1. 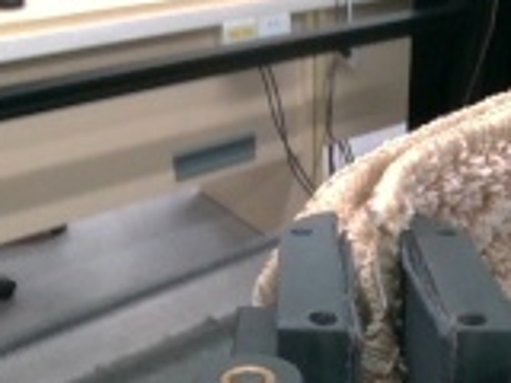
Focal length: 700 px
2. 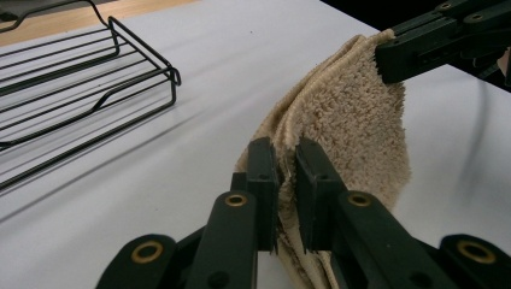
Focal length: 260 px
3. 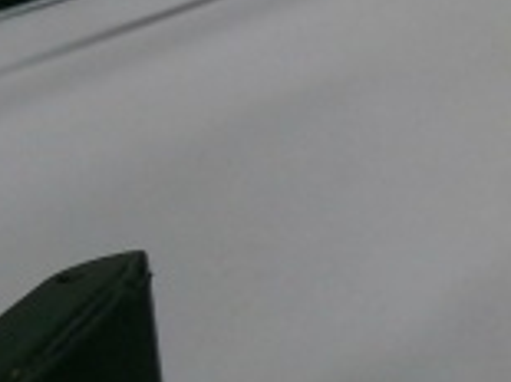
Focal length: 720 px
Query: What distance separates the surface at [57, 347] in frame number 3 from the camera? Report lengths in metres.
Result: I'd estimate 0.08 m.
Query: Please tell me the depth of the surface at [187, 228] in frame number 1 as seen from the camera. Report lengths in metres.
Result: Looks like 2.05 m.
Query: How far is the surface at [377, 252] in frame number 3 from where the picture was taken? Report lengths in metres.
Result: Somewhere near 0.17 m.
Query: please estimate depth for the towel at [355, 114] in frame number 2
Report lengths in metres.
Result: I'd estimate 0.12 m.
